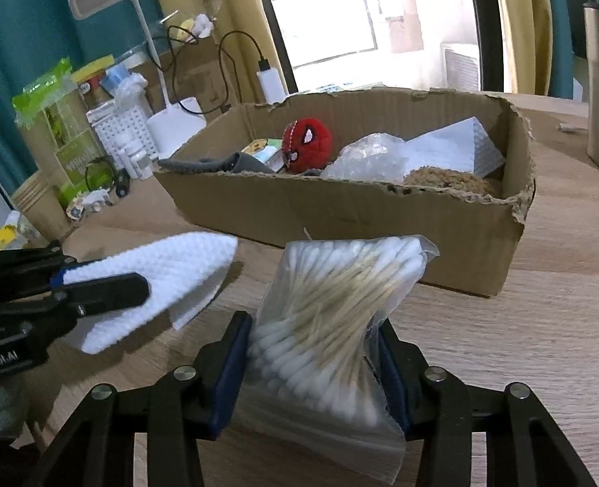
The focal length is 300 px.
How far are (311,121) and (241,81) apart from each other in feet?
1.21

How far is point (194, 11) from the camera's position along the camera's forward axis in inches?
15.90

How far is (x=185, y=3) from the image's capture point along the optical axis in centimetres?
42.2

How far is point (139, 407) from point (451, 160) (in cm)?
21.4

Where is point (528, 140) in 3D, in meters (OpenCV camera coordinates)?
(0.113, -0.051, 0.107)

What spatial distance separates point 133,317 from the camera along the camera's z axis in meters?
0.14

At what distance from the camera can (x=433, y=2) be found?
158.0cm

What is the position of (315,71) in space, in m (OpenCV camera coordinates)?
(0.114, -1.354, 2.048)

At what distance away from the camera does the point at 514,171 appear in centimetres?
13.9

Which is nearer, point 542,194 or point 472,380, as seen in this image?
point 472,380

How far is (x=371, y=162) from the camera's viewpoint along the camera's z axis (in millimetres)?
150

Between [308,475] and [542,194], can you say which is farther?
[542,194]

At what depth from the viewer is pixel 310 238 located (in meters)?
0.17

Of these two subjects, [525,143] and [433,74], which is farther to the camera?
[433,74]

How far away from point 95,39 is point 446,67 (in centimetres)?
250.8

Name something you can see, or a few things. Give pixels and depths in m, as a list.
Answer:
- low cardboard box [360, 218]: 0.133 m

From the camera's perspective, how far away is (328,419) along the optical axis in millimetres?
84

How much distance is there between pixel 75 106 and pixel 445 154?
0.55 m
